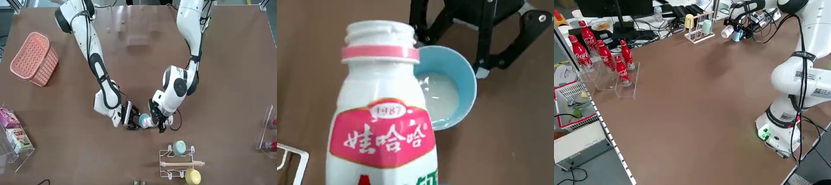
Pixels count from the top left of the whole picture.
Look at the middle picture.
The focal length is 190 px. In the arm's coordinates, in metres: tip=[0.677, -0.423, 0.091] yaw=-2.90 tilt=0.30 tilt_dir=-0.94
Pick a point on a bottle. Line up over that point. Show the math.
Bottle: pixel (382, 151)
Spot straight below the gripper: (407, 160)
Error right in the picture ≈ 0.010 m, after correcting for the viewing angle (in raw pixels, the point is left of the landing spot)
Error up in the picture ≈ 0.020 m
Picture right, in the arm's axes = (cos(yaw), sin(yaw)) = (cos(-2.90), sin(-2.90)) = (-0.971, -0.239)
Picture up, in the arm's axes = (-sin(yaw), cos(yaw)) = (0.239, -0.971)
Move = error right × picture right + error up × picture up = 0.010 × (-0.971, -0.239) + 0.020 × (0.239, -0.971) = (-0.005, -0.022) m
Target = tip + move = (0.677, -0.423) + (-0.005, -0.022) = (0.672, -0.445) m
Length of the move = √((-0.005)² + (-0.022)²) = 0.023 m
Lined up to begin with (within 0.02 m)? 0.023 ≥ 0.02, so no
